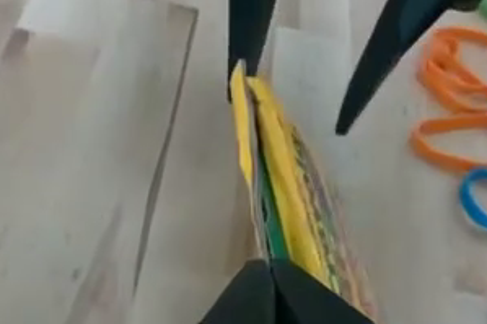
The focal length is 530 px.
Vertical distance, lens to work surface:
19.2 cm.
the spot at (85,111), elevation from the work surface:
0.0 cm.
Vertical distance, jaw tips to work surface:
9.3 cm.
